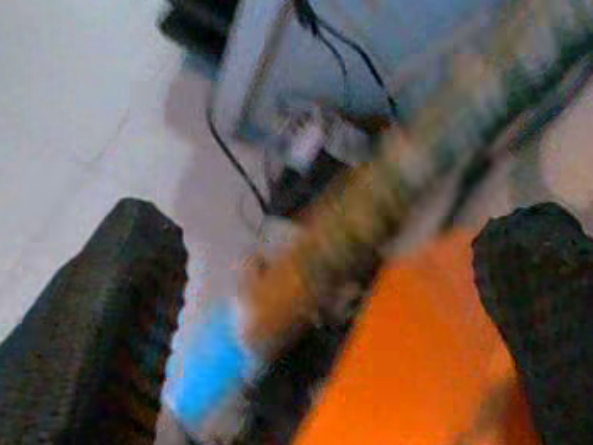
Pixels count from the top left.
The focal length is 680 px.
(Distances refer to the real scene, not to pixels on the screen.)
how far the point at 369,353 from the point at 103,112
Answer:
0.625 metres
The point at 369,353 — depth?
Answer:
0.324 metres
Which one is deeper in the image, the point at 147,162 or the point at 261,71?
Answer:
the point at 147,162
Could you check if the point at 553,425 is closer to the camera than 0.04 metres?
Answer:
no
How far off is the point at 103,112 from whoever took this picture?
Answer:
0.845 metres
